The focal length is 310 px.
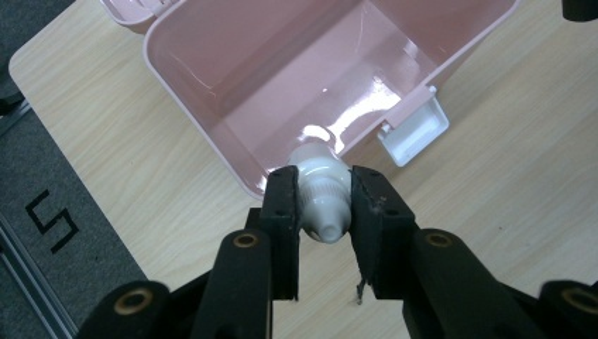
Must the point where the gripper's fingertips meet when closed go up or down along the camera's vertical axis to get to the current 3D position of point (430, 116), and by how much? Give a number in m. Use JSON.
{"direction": "up", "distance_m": 0.043}

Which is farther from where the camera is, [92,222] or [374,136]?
[92,222]

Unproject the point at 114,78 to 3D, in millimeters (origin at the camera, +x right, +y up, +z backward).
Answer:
(-214, 106, -353)

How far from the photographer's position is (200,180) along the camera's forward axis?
1.070ft

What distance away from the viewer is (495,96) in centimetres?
30.4

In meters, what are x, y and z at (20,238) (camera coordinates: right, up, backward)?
(-0.928, -0.227, -1.013)

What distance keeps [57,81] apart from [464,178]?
469 mm

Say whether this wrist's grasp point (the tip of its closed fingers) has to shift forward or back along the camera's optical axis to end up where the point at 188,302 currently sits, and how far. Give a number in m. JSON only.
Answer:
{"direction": "back", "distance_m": 0.050}

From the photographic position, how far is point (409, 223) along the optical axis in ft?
0.236

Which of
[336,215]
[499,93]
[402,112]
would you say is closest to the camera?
[336,215]

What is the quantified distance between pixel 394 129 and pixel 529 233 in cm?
20.5

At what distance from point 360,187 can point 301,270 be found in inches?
9.21

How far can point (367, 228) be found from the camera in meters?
0.081

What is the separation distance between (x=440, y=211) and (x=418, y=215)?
22 mm

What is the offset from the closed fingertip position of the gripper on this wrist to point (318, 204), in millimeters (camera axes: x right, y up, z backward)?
(-4, -3, 23)

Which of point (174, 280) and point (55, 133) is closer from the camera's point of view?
point (174, 280)

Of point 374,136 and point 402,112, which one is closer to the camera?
point 402,112

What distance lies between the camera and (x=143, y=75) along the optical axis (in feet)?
1.147

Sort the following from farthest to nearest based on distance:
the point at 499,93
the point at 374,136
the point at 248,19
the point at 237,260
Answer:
the point at 499,93 > the point at 248,19 > the point at 374,136 > the point at 237,260

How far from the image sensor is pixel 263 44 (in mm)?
311

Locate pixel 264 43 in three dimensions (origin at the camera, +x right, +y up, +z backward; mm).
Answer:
(-35, 129, -311)

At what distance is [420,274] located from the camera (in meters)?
0.061

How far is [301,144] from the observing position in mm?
319

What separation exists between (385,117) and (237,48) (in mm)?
174

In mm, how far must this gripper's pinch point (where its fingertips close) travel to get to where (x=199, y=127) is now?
118

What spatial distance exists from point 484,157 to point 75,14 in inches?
19.47

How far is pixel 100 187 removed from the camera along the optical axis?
0.337 metres
